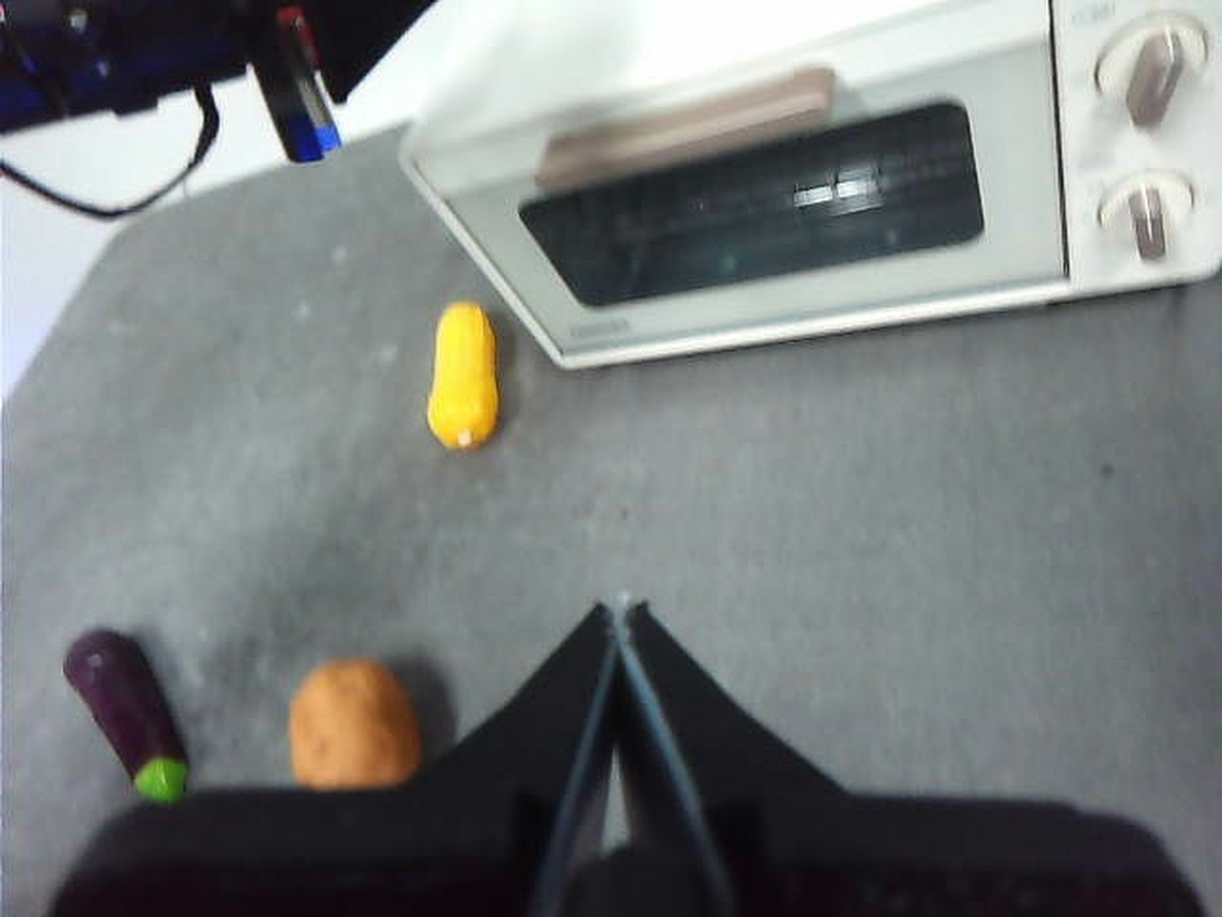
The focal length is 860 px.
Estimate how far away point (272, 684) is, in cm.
54.1
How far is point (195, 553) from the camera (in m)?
0.644
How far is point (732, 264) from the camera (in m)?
0.460
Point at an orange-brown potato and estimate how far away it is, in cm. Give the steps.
Location: (354, 730)
Edges: (289, 724), (417, 724)
Size in the image = 417 - 289 = 128 px
Real size ≈ 6.5 cm
Distance from the camera = focal length × real size / size in the image = 860 × 6.5 / 128 = 43.7 cm
